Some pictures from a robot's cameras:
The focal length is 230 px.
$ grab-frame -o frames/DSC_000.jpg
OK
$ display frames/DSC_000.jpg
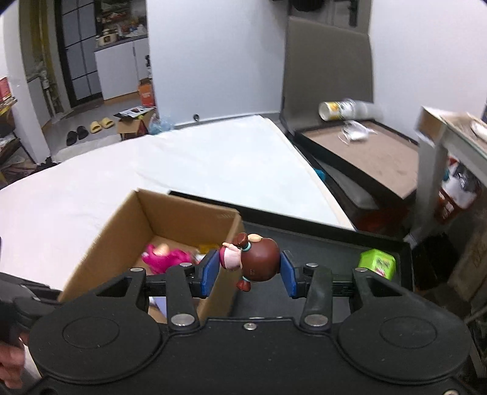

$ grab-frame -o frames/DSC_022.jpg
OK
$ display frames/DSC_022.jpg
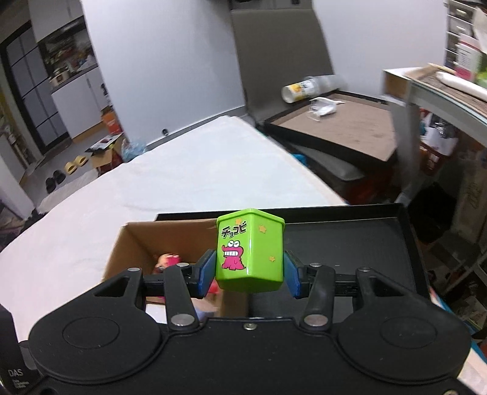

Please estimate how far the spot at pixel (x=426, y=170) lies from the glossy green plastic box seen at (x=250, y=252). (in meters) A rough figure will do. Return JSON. {"estimate_m": 0.50}
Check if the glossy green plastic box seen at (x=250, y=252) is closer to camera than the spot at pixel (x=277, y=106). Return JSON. {"estimate": true}
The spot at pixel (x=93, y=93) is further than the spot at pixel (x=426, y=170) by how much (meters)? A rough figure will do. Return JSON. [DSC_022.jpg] {"estimate_m": 1.40}
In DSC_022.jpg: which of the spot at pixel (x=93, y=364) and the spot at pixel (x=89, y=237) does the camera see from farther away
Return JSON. {"estimate": "spot at pixel (x=89, y=237)"}
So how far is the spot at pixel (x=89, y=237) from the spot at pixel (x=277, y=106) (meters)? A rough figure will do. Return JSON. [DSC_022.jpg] {"estimate_m": 0.67}
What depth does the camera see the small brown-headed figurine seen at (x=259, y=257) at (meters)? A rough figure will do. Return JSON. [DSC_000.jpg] {"estimate_m": 0.12}
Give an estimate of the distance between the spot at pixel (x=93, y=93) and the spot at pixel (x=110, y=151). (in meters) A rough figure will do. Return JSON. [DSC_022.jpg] {"estimate_m": 1.26}
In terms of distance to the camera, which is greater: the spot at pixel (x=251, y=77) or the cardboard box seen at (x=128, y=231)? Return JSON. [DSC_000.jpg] {"estimate": "spot at pixel (x=251, y=77)"}
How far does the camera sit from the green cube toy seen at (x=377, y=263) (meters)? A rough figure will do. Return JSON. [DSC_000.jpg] {"estimate_m": 0.24}
